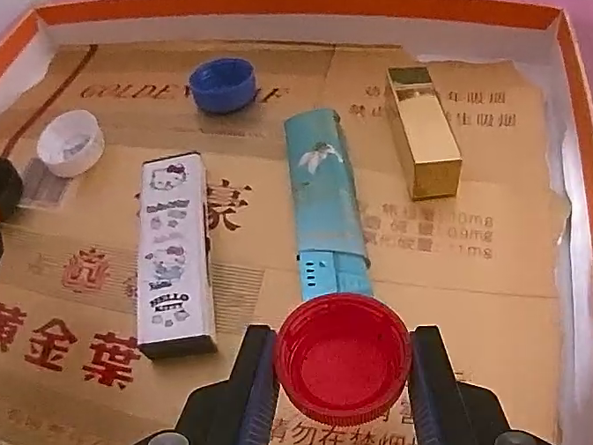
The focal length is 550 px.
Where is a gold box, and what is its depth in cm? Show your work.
Pixel: (427, 148)
Edges: (395, 139), (448, 124)
Span in pixels = √((448 - 395)² + (139 - 124)²) = 55 px
True span ≈ 2.1 cm
Depth = focal length · true span / span in pixels = 550 · 2.1 / 55 = 21.0 cm
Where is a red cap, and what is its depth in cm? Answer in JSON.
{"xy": [344, 351], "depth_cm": 12.3}
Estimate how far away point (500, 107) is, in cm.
23.1
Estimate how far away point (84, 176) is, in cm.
21.7
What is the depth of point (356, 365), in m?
0.12
